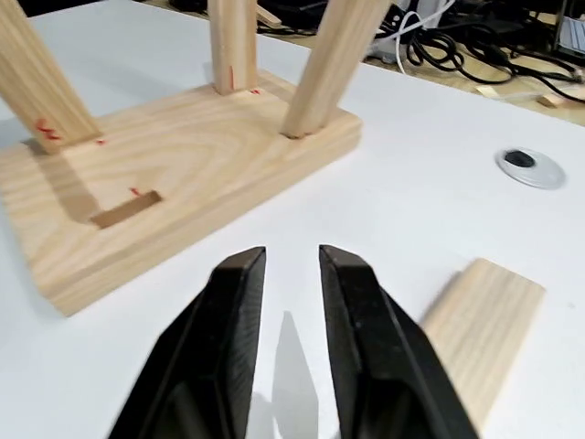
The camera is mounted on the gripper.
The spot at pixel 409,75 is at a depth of 376 mm.
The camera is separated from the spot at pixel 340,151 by 238 mm.
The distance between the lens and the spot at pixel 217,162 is 194 mm.
